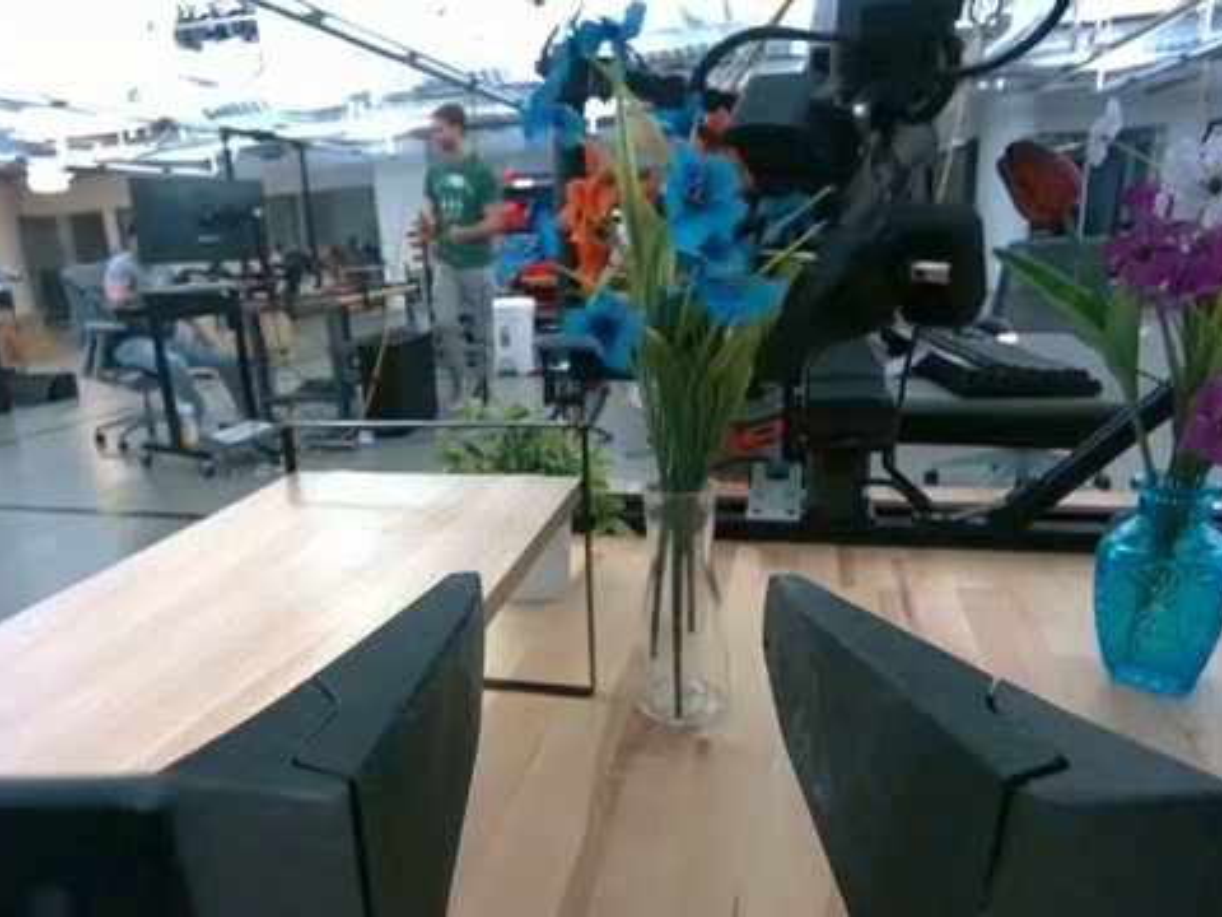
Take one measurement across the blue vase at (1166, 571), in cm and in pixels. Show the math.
Actual span: about 12.9 cm
Endpoints: (1159, 691), (1172, 487)
Span in pixels = sqrt((1172 - 1159)^2 + (691 - 487)^2) = 204 px
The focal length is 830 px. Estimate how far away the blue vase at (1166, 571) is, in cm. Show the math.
Depth = focal length * actual span / span in pixels = 830 * 12.9 / 204 = 52.5 cm
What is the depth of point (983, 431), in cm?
114.4
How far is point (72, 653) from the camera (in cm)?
31.0
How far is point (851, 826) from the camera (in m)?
0.082
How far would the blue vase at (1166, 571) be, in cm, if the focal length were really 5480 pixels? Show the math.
Depth = focal length * actual span / span in pixels = 5480 * 12.9 / 204 = 346.5 cm
